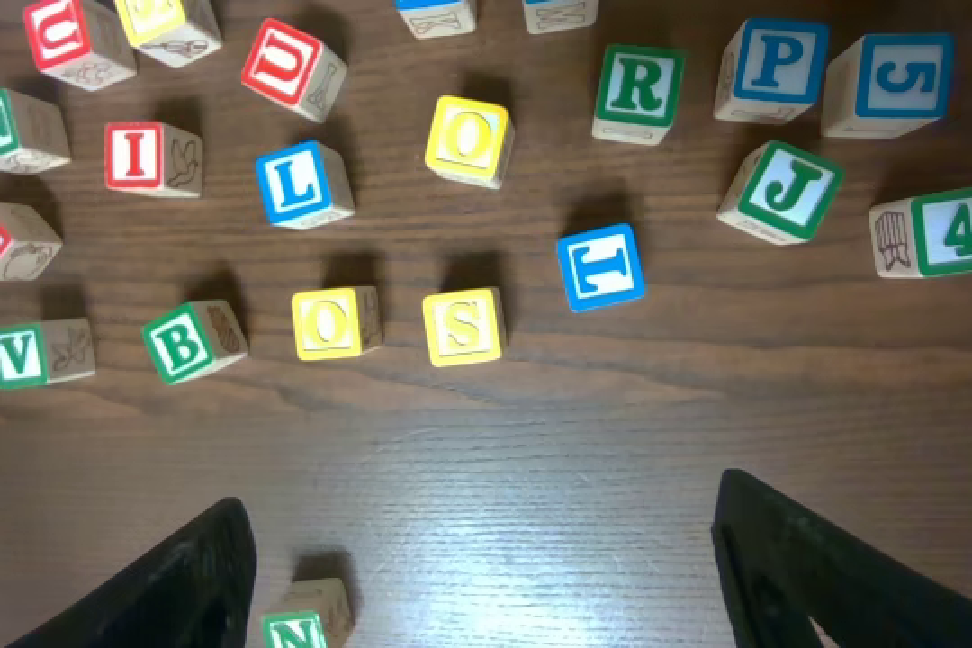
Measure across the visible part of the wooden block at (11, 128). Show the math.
True size ≈ 4.0 cm
Endpoints: (2, 89), (23, 172)
Size in the image = √((23 − 2)² + (172 − 89)²) = 86 px
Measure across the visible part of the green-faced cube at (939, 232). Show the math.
True size ≈ 3.0 cm
Endpoints: (934, 194), (945, 274)
Size in the image = √((945 − 934)² + (274 − 194)²) = 81 px
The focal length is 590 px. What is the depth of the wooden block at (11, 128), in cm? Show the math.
Depth = focal length × true size ÷ size in the image = 590 × 4.0 ÷ 86 = 27.4 cm
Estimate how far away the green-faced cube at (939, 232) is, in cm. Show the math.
Depth = focal length × true size ÷ size in the image = 590 × 3.0 ÷ 81 = 21.9 cm
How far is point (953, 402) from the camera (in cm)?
24.2
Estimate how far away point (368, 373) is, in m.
0.28
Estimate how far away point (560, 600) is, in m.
0.28
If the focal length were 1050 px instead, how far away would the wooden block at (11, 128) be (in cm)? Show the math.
Depth = focal length × true size ÷ size in the image = 1050 × 4.0 ÷ 86 = 48.8 cm
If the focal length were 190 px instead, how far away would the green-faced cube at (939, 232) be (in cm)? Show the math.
Depth = focal length × true size ÷ size in the image = 190 × 3.0 ÷ 81 = 7.0 cm
